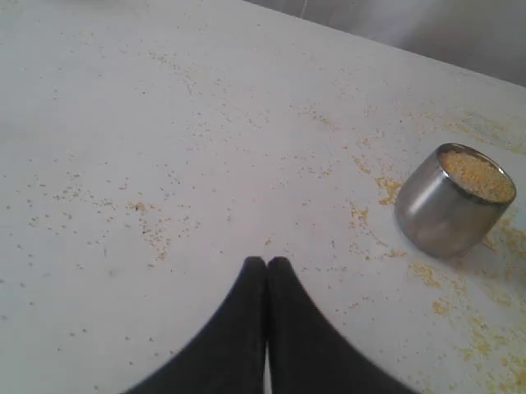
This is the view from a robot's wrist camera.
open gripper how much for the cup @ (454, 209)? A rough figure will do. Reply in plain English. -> It measures about 4 inches.
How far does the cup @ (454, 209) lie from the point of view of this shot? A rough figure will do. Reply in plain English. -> Close to 12 inches.
